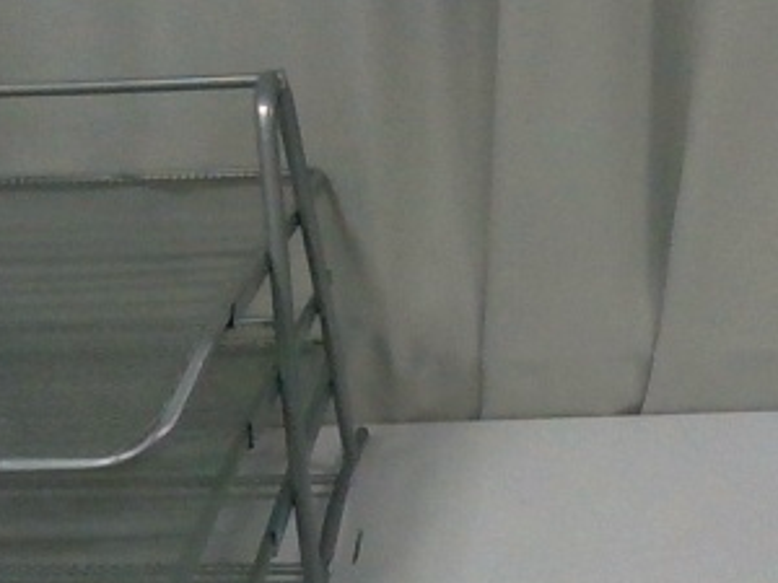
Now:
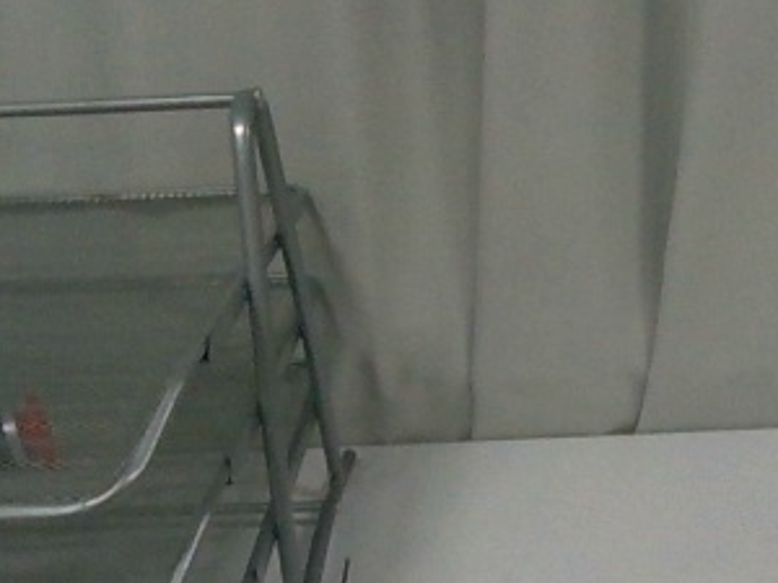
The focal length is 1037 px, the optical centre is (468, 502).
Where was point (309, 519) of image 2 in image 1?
[324, 492]
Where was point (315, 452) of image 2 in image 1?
[328, 429]
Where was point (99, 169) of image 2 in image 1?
[124, 149]
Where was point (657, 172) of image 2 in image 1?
[664, 157]
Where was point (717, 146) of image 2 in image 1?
[722, 132]
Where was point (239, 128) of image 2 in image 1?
[263, 108]
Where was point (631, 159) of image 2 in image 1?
[639, 144]
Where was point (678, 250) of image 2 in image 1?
[683, 233]
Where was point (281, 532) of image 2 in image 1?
[298, 499]
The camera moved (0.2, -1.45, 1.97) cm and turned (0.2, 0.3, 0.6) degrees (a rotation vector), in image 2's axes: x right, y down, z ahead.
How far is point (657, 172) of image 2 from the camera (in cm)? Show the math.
Same point in image 1: (664, 157)
Lens distortion: small
Corrected for the turn = (664, 157) rotated by (-0.2, -0.3, -0.6) degrees = (655, 159)
Shift in y = 159 - 172 = -13 px
Pixels from centre = 159 - 502 = -343 px
Depth = (focal length * move down - pixels from centre * move ahead) / shift = (1037 * (-1.45) - (-343) * 1.97) / (-13) = (-1503.65 - (-675.71)) / (-13) = -827.94 / (-13) = 63.7 cm
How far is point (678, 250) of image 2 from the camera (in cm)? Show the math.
Same point in image 1: (683, 233)
Lens distortion: small
Corrected for the turn = (683, 233) rotated by (-0.2, -0.3, -0.6) degrees = (674, 235)
Shift in y = 235 - 250 = -15 px
Pixels from centre = 235 - 502 = -267 px
Depth = (focal length * move down - pixels from centre * move ahead) / shift = (1037 * (-1.45) - (-267) * 1.97) / (-15) = (-1503.65 - (-525.99)) / (-15) = -977.66 / (-15) = 65.2 cm
